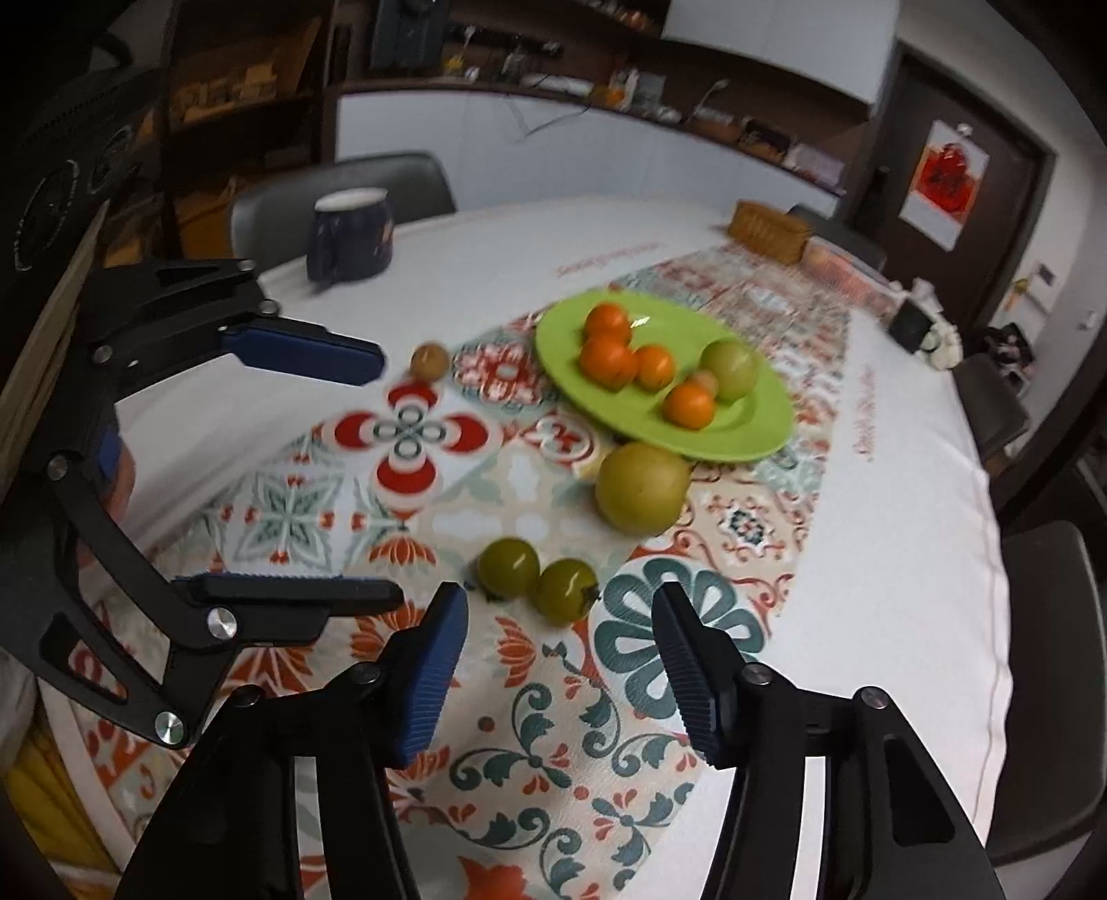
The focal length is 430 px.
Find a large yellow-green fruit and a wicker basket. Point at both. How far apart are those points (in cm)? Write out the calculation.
Large yellow-green fruit: pixel (643, 482), depth ≈ 20.3 cm
Wicker basket: pixel (770, 232), depth ≈ 71.9 cm
Difference in the image plane ≈ 66.1 cm
Depth difference = 71.9 − 20.3 = 51.6 cm
Straight-line distance = √(difference in the image plane² + depth difference²) = √(66.1² + 51.6²) = 83.9 cm
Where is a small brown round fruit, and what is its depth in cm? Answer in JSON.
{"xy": [432, 357], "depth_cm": 27.0}
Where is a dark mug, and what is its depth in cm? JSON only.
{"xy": [351, 229], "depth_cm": 32.7}
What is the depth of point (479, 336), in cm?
33.4
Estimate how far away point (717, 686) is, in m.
0.075
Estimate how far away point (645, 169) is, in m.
1.626
